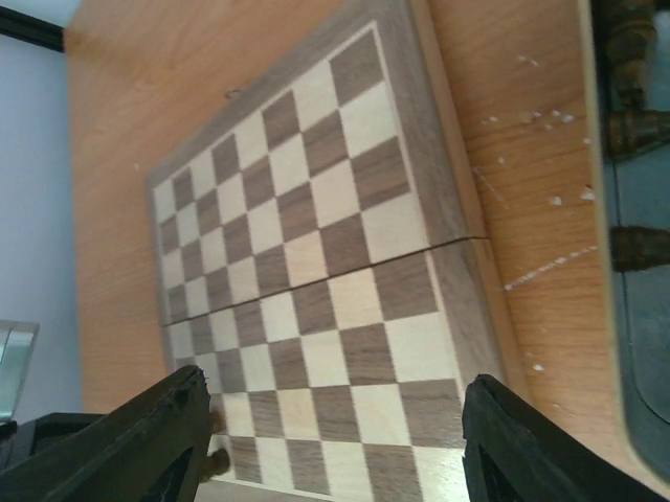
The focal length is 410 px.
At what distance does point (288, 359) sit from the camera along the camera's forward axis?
249 millimetres

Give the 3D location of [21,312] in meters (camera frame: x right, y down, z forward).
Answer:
(-0.445, 0.090, 0.575)

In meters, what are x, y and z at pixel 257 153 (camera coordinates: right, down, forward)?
(-0.051, -0.063, 0.270)

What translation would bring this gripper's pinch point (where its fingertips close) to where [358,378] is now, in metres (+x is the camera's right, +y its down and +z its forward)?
(0.011, 0.035, 0.118)

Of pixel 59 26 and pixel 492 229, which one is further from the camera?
pixel 59 26

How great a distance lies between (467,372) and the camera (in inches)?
6.89

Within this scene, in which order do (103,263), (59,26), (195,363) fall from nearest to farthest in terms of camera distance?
(195,363)
(103,263)
(59,26)

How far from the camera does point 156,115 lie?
41.7 cm

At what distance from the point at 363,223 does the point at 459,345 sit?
0.075 metres

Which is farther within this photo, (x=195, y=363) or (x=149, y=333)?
(x=149, y=333)

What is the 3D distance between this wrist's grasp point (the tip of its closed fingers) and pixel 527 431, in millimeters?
43

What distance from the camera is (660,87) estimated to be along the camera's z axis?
0.492 ft

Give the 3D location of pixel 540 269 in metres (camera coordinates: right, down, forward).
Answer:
(0.091, 0.009, 0.179)

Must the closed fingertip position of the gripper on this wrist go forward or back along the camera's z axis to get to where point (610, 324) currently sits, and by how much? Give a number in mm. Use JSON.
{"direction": "forward", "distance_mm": 24}

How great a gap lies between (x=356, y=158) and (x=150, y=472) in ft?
0.571

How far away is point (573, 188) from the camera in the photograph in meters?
0.171

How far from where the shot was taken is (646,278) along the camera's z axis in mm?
150

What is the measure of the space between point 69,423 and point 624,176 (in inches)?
11.71

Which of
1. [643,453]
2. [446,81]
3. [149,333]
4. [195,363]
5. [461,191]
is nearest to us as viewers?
[643,453]

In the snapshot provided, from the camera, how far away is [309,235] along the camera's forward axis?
237 millimetres

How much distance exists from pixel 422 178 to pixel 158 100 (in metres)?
0.336

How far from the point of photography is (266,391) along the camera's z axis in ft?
0.861

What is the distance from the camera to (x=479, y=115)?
19.7 cm

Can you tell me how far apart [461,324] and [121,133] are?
0.458 metres

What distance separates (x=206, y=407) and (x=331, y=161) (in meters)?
0.160

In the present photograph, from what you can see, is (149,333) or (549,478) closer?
(549,478)

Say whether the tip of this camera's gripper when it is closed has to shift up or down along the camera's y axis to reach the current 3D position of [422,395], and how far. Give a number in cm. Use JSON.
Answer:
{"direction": "down", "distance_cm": 3.6}
